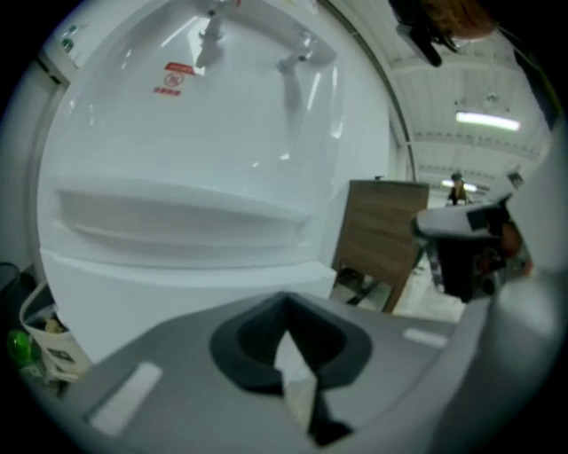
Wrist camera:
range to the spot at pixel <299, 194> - 6.5 inches
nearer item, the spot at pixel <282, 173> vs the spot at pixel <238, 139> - the spot at pixel <238, 139>
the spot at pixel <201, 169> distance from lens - 4.1 inches
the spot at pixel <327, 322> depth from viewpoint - 2.5 inches
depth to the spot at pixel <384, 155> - 46.6 inches
